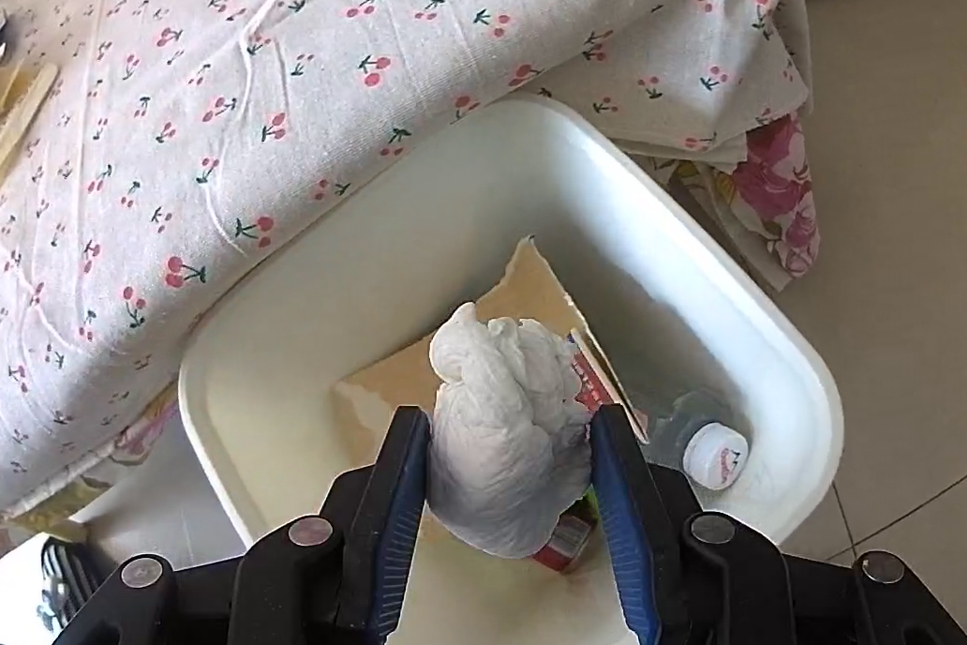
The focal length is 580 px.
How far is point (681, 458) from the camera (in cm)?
26.9
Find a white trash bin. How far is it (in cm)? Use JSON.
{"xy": [699, 278], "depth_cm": 22.2}
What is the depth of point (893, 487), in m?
0.388
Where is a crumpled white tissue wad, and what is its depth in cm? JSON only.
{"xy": [509, 442], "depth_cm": 9.8}
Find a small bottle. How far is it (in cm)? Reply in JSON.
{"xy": [715, 456], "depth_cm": 25.9}
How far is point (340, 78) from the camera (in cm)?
20.7
